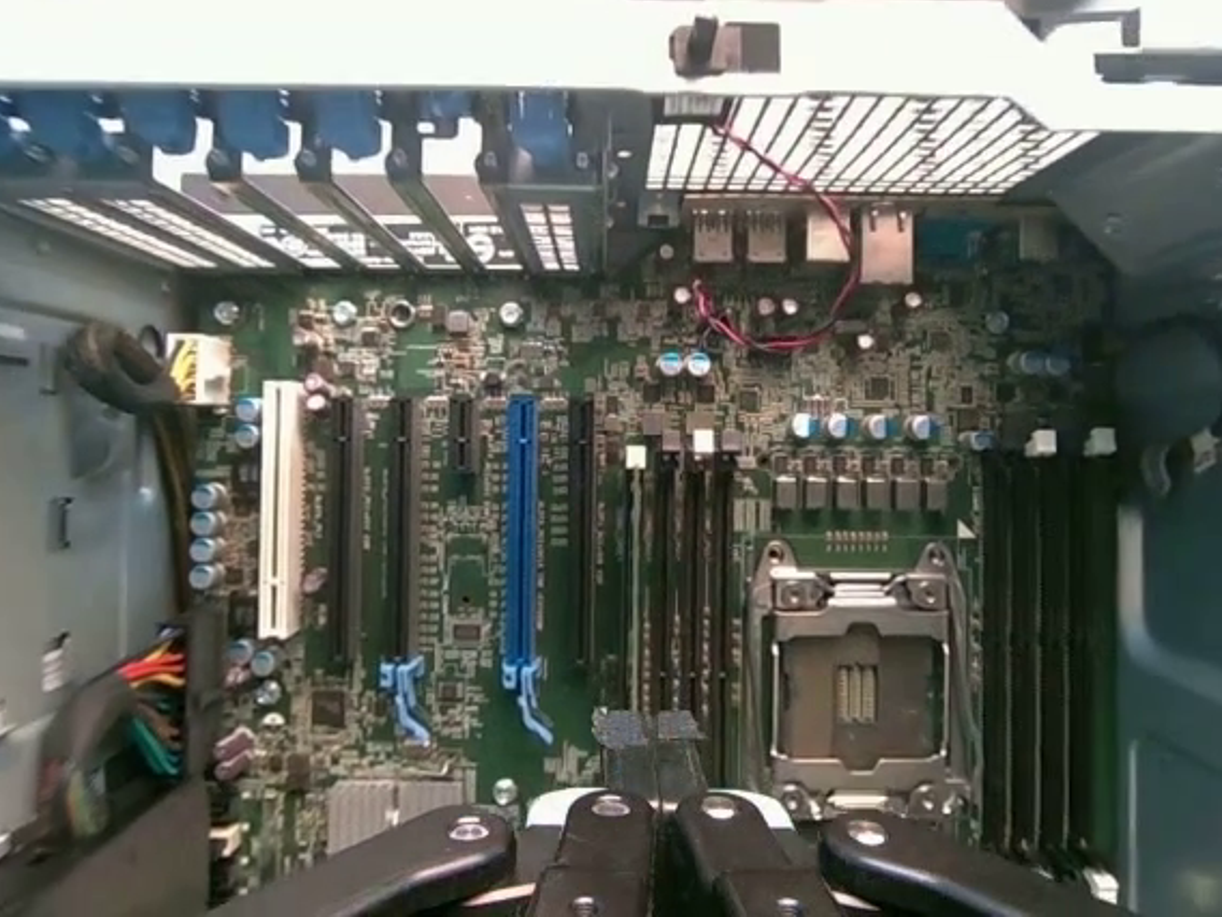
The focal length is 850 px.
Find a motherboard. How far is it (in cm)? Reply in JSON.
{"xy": [506, 509], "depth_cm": 29.5}
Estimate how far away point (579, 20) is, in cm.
14.8
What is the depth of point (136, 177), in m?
0.19
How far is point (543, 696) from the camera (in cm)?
29.3
